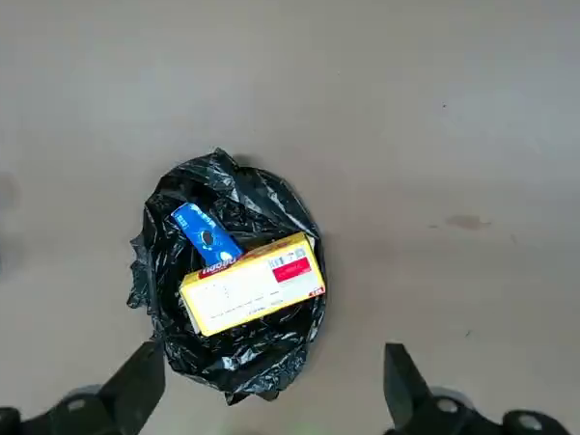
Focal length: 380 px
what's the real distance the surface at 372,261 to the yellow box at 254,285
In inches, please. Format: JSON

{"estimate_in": 8.4}

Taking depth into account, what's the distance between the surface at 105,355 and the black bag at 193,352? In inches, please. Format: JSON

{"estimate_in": 7.2}

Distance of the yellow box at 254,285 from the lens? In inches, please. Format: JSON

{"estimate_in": 21.8}

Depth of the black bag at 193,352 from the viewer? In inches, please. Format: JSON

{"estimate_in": 25.0}

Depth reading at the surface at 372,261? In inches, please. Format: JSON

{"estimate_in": 25.0}

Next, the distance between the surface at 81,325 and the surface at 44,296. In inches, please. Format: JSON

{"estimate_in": 3.2}

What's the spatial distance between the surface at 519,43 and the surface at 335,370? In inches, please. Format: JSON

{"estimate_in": 24.3}

